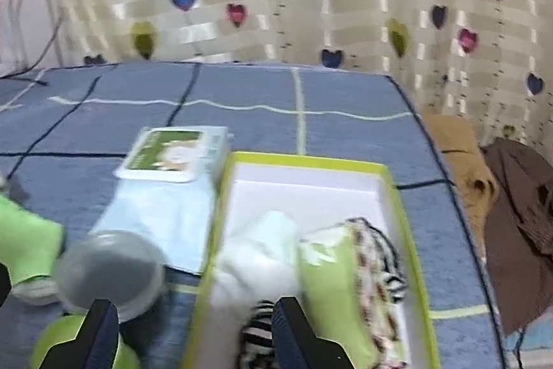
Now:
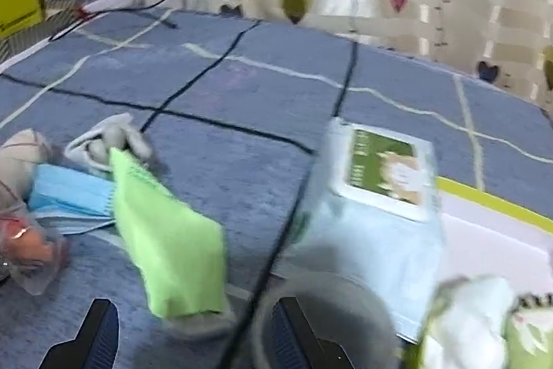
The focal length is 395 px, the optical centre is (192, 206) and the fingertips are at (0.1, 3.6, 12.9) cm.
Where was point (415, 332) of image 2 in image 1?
[198, 266]
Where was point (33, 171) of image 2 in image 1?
out of view
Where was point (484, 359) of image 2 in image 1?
[262, 275]
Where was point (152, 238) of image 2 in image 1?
[6, 240]
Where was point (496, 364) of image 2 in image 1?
[281, 280]
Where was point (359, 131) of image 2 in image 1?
[156, 131]
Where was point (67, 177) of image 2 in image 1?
out of view
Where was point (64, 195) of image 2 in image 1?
out of view
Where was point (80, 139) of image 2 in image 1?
out of view
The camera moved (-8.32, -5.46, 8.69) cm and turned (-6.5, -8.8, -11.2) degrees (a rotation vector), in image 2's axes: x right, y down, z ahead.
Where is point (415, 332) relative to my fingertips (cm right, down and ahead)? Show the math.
In image 1: (198, 266)
Lens distortion: too large to triangulate
Estimated depth ≈ 18.7 cm
Right of the camera ≈ 12.5 cm
Down from the camera ≈ 7.0 cm
From the fingertips = (right, down, depth) - fingertips = (12.5, 7.0, 18.7) - (0.1, 3.6, 12.9) = (12.4, 3.4, 5.8) cm
Would closing now pinch that exact spot? no
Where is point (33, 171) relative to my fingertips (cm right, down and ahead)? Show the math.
In image 1: out of view, so can't triangulate
Estimated depth ≈ 30.1 cm
Right of the camera ≈ -12.8 cm
Down from the camera ≈ -2.8 cm
From the fingertips = (right, down, depth) - fingertips = (-12.8, -2.8, 30.1) - (0.1, 3.6, 12.9) = (-12.9, -6.4, 17.2) cm
Would closing now pinch that exact spot? no
